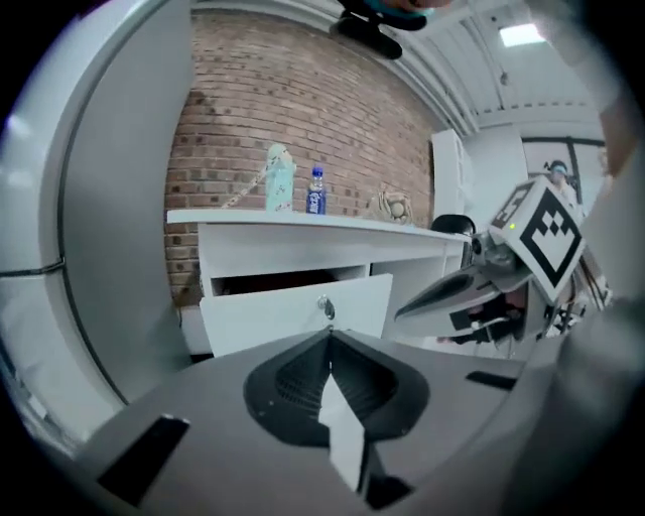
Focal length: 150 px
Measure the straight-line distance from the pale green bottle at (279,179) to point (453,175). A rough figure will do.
168 cm
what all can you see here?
A white desk with an open drawer, two bottles and a beige item on top, a brick wall, a large pale cabinet-like unit on the left, a black and white marker cube, and a person in the background.
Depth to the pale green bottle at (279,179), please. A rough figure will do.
The camera is 36 cm from the pale green bottle at (279,179).
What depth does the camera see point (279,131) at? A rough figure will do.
It's about 64 cm away.
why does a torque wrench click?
It clicks to tell you the set torque has been reached so you don't overtighten the fastener.
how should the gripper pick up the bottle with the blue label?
Close on it gently around the middle and lift it straight up so it doesn't tip or get crushed.
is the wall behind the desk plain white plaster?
No, the wall behind the desk is brick.
